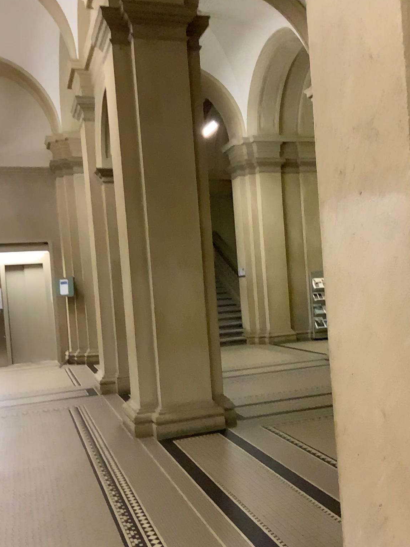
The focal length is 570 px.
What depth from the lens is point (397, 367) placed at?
1.70m

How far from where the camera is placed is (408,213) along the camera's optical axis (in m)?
1.61

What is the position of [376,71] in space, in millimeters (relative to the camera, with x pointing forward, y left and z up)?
(1710, -510, 601)

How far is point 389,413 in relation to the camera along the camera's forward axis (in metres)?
1.74

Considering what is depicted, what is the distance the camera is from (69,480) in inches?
173

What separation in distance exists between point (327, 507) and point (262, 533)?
55 centimetres

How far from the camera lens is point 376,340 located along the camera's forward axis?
180 centimetres

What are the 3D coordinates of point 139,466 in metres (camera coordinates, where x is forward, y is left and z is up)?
(4.61, 0.53, -1.57)

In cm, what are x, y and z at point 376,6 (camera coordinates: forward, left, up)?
(170, -50, 78)

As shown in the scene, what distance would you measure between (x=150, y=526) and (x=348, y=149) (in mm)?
2652

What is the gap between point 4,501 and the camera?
404cm

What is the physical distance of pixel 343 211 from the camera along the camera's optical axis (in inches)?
75.9

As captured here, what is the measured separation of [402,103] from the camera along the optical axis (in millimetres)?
1605

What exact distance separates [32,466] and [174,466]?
1217mm

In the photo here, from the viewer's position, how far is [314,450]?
4645mm
